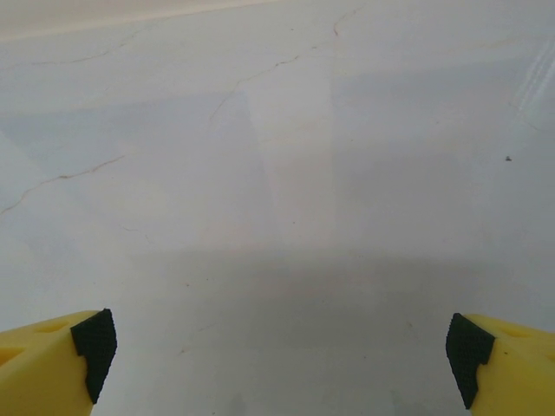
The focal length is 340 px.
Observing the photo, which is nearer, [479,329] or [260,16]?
[479,329]

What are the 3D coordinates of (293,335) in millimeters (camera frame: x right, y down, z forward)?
(8, 59, 157)

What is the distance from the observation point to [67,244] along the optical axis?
0.207 meters

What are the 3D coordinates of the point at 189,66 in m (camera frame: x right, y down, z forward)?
(-0.078, -0.128, 0.305)

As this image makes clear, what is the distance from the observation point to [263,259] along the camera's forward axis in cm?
18.2

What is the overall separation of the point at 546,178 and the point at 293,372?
17.2 cm

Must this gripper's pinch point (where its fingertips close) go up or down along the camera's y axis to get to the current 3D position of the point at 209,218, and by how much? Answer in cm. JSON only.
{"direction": "up", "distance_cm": 2.7}

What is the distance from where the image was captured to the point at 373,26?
0.302 metres

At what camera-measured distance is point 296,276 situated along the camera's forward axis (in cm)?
17.4

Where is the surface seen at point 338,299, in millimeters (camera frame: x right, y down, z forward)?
(30, 44, 164)

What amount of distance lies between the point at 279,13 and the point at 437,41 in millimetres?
154

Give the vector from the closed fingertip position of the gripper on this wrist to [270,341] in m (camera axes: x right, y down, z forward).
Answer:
(-0.004, 0.028, 0.063)

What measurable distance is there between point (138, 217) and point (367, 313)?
0.145 meters

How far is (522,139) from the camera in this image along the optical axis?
20.5 centimetres

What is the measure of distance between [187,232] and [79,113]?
17.4 cm

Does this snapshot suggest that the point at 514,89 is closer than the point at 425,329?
No

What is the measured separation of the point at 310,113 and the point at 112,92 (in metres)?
0.182

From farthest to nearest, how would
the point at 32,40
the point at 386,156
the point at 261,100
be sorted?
the point at 32,40 → the point at 261,100 → the point at 386,156

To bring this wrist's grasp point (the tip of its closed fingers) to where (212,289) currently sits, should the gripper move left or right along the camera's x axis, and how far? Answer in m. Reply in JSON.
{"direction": "left", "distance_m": 0.034}

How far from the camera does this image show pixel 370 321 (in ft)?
0.512

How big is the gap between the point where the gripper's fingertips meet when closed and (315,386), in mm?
67

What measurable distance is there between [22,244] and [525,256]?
28.4 centimetres

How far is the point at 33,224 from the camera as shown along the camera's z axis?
0.221 meters

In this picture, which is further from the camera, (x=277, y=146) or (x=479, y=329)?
(x=277, y=146)

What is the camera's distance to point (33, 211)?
0.746 ft

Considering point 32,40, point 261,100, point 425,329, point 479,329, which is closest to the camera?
point 479,329

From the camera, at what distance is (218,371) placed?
0.501 feet
